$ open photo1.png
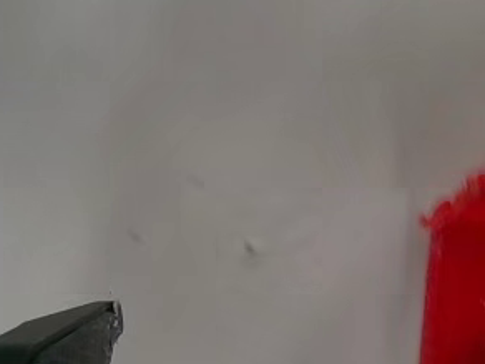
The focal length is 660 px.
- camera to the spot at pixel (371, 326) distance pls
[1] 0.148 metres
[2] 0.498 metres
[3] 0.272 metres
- 1
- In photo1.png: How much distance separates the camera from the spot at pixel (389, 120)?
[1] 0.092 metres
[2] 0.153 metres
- 2
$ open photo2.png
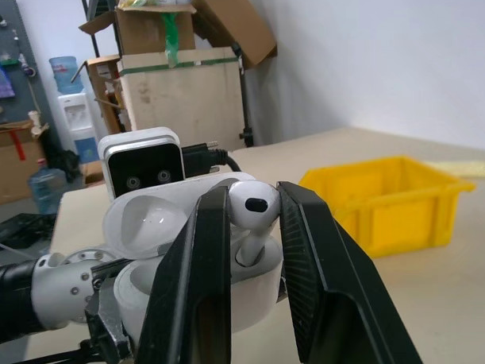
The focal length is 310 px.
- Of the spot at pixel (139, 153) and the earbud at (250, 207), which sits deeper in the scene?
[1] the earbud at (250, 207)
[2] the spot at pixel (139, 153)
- 2
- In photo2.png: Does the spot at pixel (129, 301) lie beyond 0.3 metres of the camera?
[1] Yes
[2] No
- 2
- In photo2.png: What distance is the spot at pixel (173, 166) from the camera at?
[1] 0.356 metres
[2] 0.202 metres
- 2
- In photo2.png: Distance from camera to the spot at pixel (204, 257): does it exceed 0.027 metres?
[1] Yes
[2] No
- 1
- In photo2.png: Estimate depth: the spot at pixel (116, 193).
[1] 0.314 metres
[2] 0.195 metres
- 2
